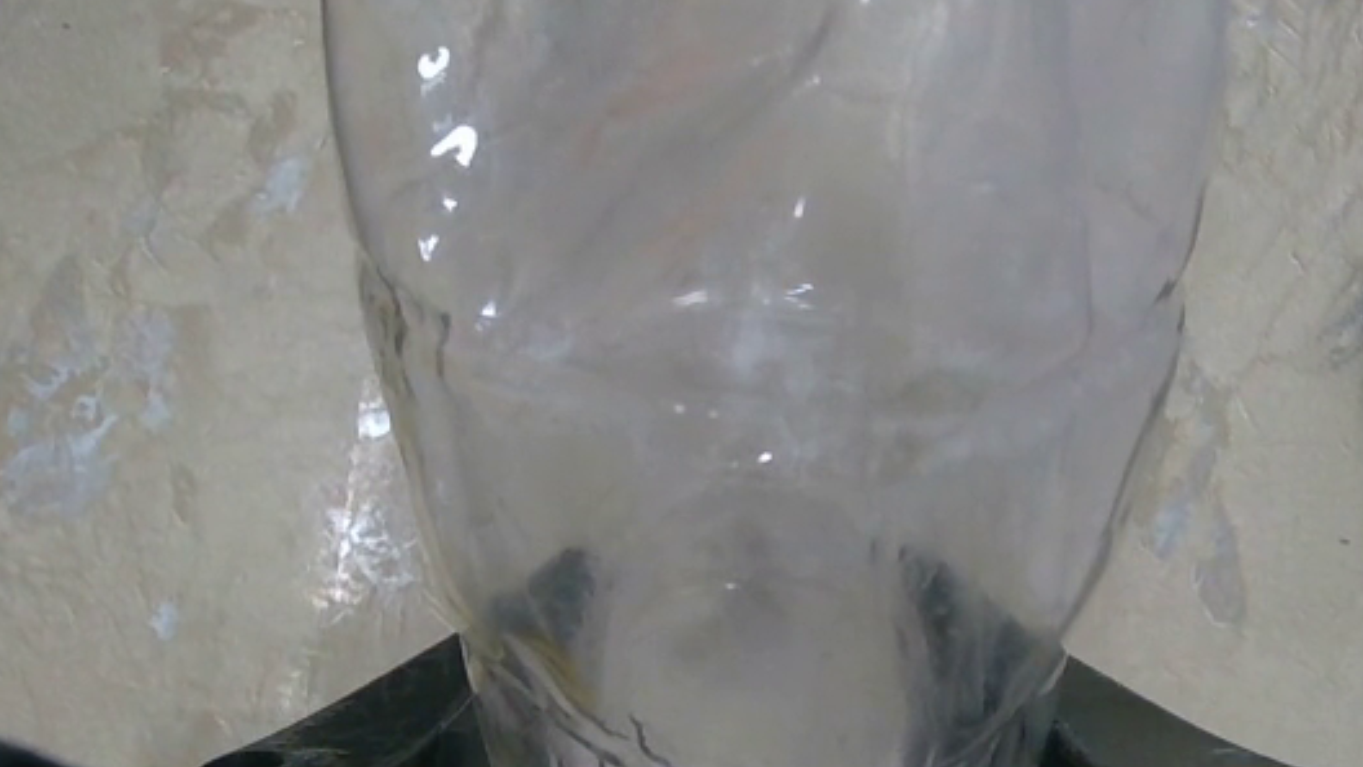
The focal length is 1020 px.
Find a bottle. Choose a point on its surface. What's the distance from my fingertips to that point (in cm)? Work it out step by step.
Where the fingertips would meet: pixel (751, 577), depth ~ 14.9 cm
Bottle: pixel (773, 143), depth ~ 24.9 cm
Ahead = object depth - fingertip depth = 24.9 - 14.9 = 10.0 cm
Right of the fingertips ~ 0.4 cm
Down from the fingertips ~ -9.4 cm
Distance = sqrt(ahead**2 + right**2 + down**2) = sqrt(10.0**2 + 0.4**2 + (-9.4)**2) = 13.7 cm
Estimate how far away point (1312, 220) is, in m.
0.266
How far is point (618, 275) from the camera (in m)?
0.246
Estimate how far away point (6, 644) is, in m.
0.241
